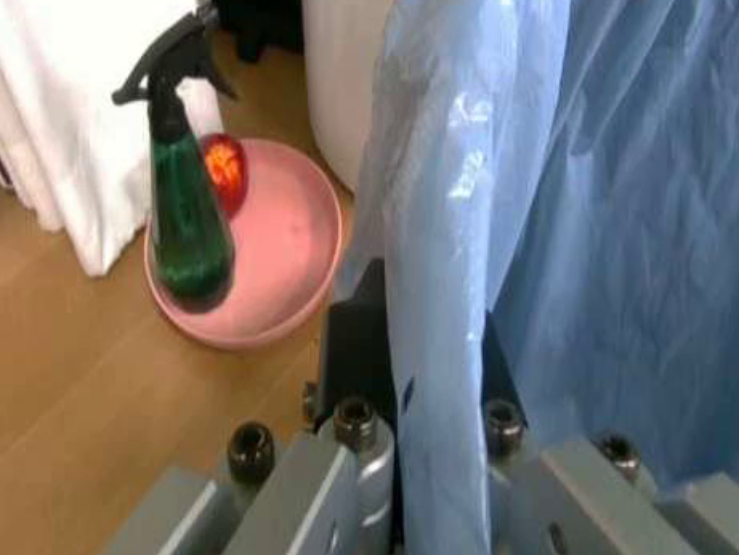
sensor-to-green spray bottle at (186,223) distance = 47.9 centimeters
distance from the pink dish at (279,246) to the surface at (157,299) = 13.6 centimeters
the pink dish at (279,246) depth estimate = 58.2 centimeters
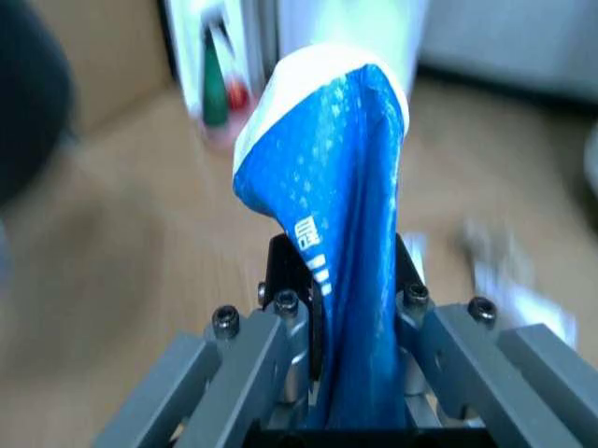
sensor-to-surface at (106,406) distance = 43.7 centimeters
distance from the surface at (235,252) to the surface at (194,199) = 16.3 centimeters
the surface at (153,344) depth estimate = 49.1 centimeters
